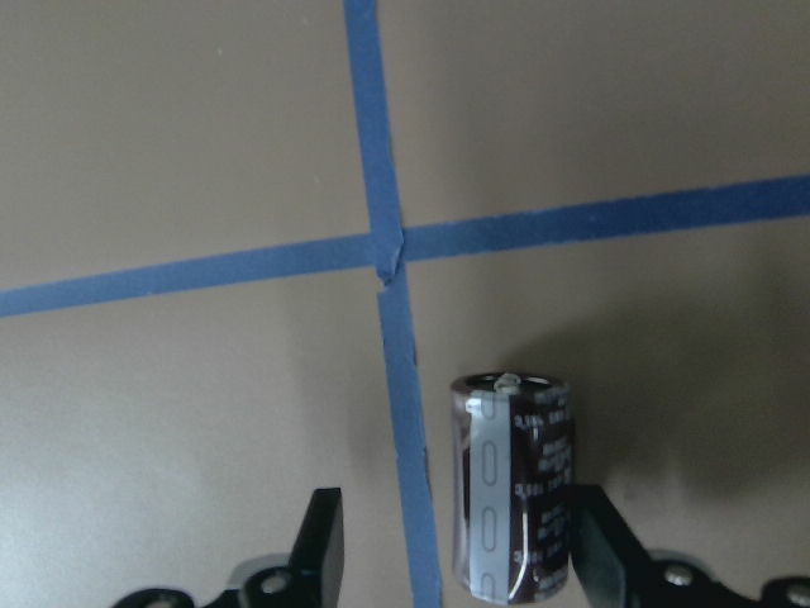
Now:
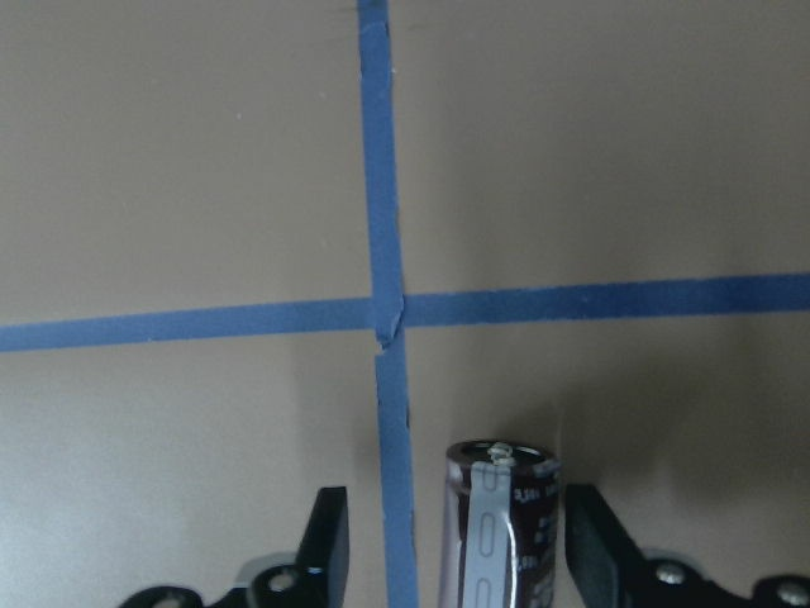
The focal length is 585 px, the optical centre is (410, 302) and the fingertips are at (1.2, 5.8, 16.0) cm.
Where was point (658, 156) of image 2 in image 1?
[664, 60]
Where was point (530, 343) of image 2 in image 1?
[537, 270]
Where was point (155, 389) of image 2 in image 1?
[158, 343]
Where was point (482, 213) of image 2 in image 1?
[480, 135]
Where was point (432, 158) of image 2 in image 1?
[424, 81]
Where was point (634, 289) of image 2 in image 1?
[643, 204]
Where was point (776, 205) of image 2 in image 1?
[794, 103]
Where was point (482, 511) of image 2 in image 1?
[483, 439]
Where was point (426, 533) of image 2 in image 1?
[440, 470]
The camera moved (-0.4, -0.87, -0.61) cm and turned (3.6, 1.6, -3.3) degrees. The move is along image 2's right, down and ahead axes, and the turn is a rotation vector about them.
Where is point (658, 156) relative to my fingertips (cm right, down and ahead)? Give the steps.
Match in image 1: (664, 60)
Lens distortion: small
Corrected for the turn = (664, 60) rotated by (-3.6, -1.6, 3.3) degrees = (651, 118)
Disparity in y = 118 - 156 = -38 px
Pixels from centre = 118 - 302 = -184 px
Depth = (focal length * move down - pixels from centre * move ahead) / disparity = (585 * (-0.87) - (-184) * (-0.61)) / (-38) = (-508.95 - 112.24) / (-38) = -621.19 / (-38) = 16.3 cm
Right of the camera = (x - centre x) * depth / focal length = (658 - 410) * 16.3 / 585 = 6.9 cm
Down from the camera = (y - centre y) * depth / focal length = (156 - 302) * 16.3 / 585 = -4.1 cm
From the fingertips = (right, down, depth) - fingertips = (6.9, -4.1, 16.3) - (1.2, 5.8, 16.0) = (5.7, -9.9, 0.3) cm
Between the fingers? no
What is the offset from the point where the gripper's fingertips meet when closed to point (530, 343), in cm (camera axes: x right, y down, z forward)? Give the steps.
Match in image 1: (537, 270)
Lens distortion: small
Corrected for the turn = (537, 270) rotated by (-3.6, -1.6, 3.3) degrees = (520, 314)
Disparity in y = 314 - 343 = -29 px
Pixels from centre = 314 - 302 = 12 px
Depth = (focal length * move down - pixels from centre * move ahead) / disparity = (585 * (-0.87) - 12 * (-0.61)) / (-29) = (-508.95 - (-7.32)) / (-29) = -501.63 / (-29) = 17.3 cm
Right of the camera = (x - centre x) * depth / focal length = (530 - 410) * 17.3 / 585 = 3.5 cm
Down from the camera = (y - centre y) * depth / focal length = (343 - 302) * 17.3 / 585 = 1.2 cm
From the fingertips = (right, down, depth) - fingertips = (3.5, 1.2, 17.3) - (1.2, 5.8, 16.0) = (2.3, -4.6, 1.3) cm
Between the fingers? no
